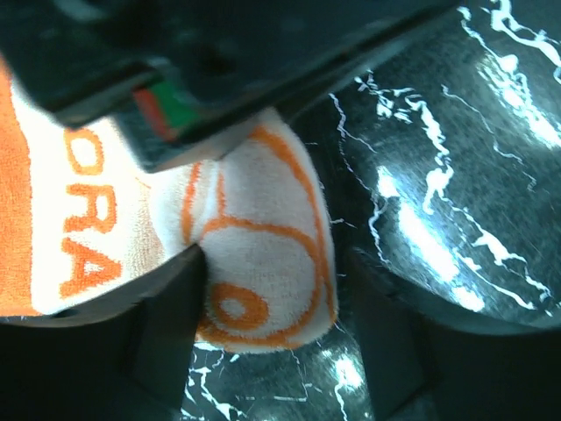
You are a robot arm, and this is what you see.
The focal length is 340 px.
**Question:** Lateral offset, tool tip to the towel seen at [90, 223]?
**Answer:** 9 centimeters left

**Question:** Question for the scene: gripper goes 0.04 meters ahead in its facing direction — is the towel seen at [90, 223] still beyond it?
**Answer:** No

